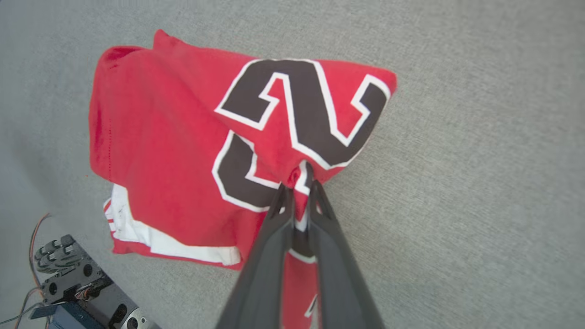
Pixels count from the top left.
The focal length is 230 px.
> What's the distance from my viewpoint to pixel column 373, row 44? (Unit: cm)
18.5
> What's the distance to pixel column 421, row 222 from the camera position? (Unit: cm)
15.6
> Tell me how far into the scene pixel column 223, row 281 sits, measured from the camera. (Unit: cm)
18.3
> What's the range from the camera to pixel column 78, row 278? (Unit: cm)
44.6
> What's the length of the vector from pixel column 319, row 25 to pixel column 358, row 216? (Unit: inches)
6.6
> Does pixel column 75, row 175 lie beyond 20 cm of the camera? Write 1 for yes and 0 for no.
1
